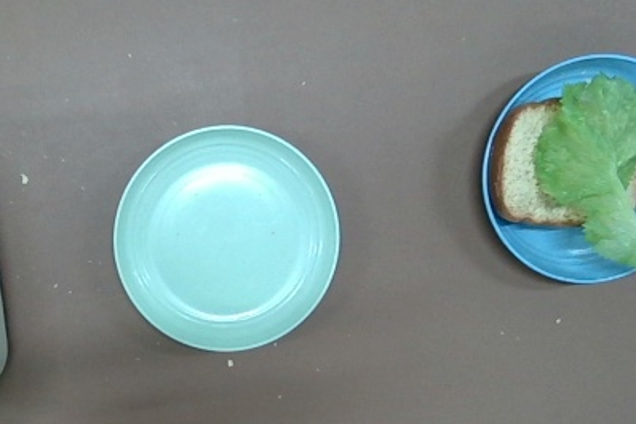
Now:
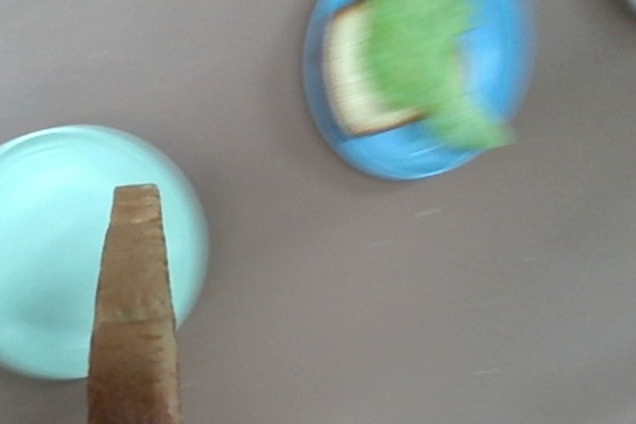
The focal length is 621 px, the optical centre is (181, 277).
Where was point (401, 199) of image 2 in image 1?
[538, 299]
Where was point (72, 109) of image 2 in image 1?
[265, 120]
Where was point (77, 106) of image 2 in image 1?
[270, 118]
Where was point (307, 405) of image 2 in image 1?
out of view
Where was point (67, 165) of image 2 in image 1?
[245, 163]
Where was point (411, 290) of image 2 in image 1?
[522, 392]
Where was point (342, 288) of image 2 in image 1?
[453, 364]
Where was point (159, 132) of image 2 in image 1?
[331, 162]
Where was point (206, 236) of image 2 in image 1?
[342, 267]
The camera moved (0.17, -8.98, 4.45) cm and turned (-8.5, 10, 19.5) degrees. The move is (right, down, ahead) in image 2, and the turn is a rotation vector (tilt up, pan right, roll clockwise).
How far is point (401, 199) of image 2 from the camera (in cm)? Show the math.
Match in image 1: (538, 299)
Lens distortion: small
Without the rotation = (538, 299) rotated by (8.5, -10, -19.5) degrees = (385, 114)
Shift in y = 114 - 199 = -85 px
Pixels from centre = 114 - 277 = -163 px
Depth = (focal length · move down - pixels from centre · move ahead) / shift = (621 · (-8.98) - (-163) · 4.45) / (-85) = (-5576.58 - (-725.35)) / (-85) = -4851.23 / (-85) = 57.1 cm
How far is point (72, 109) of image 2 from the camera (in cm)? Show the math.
Match in image 1: (265, 120)
Lens distortion: small
Without the rotation = (265, 120) rotated by (8.5, -10, -19.5) degrees = (83, 17)
Shift in y = 17 - 109 = -92 px
Pixels from centre = 17 - 277 = -260 px
Depth = (focal length · move down - pixels from centre · move ahead) / shift = (621 · (-8.98) - (-260) · 4.45) / (-92) = (-5576.58 - (-1157)) / (-92) = -4419.58 / (-92) = 48.0 cm
